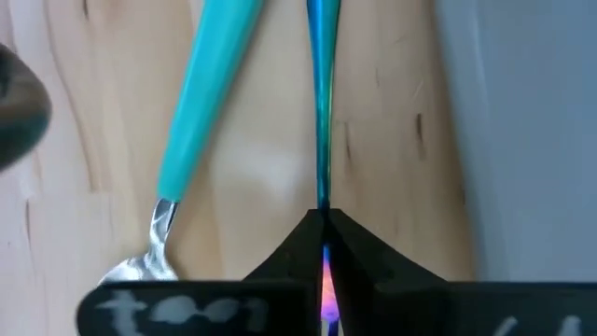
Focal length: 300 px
Camera-to-teal-handled spoon located at (201, 121) range? Roughly is fine. Tell me briefly.
Answer:
11 centimetres.
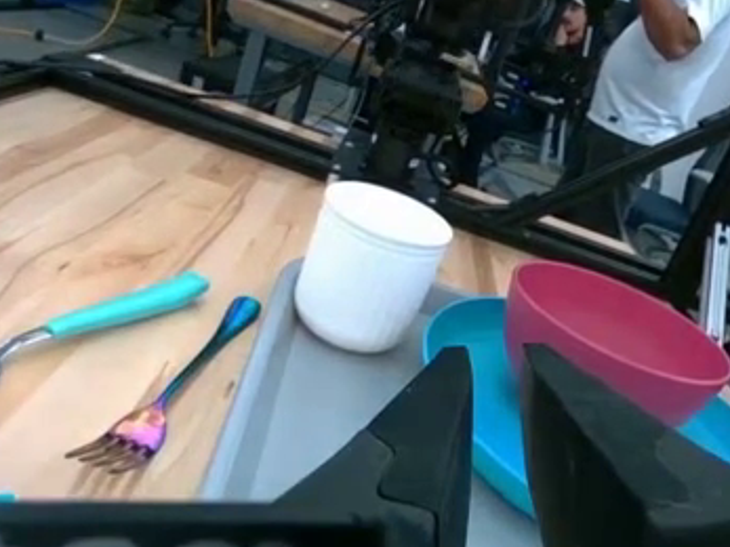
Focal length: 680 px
Camera-to-cup located at (369, 266) range? Roughly is fine. Tell me briefly.
Answer:
42 centimetres.
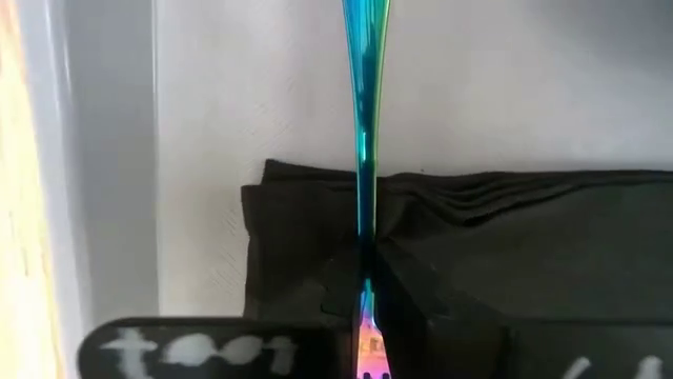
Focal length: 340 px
Camera-to-point at (376, 255) range? Roughly is fine. Tell me briefly.
Answer:
9 centimetres.
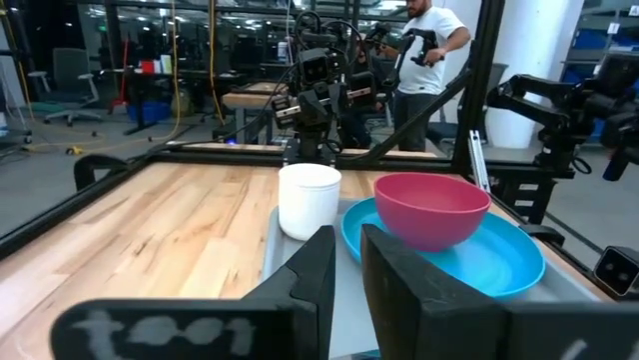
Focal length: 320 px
Camera-to-point at (201, 289) range? Roughly is fine. Tell me briefly.
Answer:
36 centimetres.
